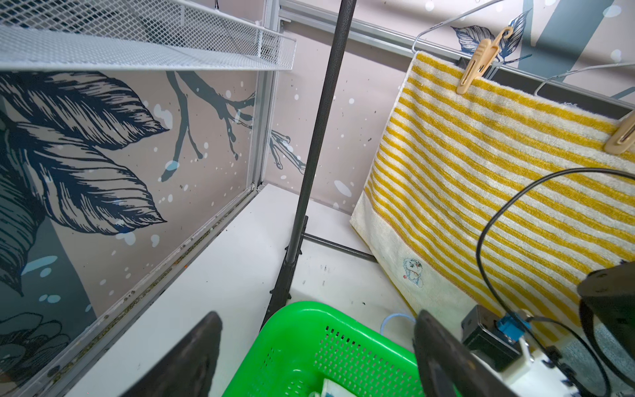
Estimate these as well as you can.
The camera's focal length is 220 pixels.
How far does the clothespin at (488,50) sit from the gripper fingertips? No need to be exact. About 35 centimeters.
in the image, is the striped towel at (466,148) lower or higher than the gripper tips In the image, the striped towel at (466,148) appears higher than the gripper tips.
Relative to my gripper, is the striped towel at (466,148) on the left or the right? Right.
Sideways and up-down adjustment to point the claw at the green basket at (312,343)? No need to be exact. Left: 1 centimeter / down: 21 centimeters.
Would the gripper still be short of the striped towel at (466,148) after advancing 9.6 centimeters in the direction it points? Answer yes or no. Yes.
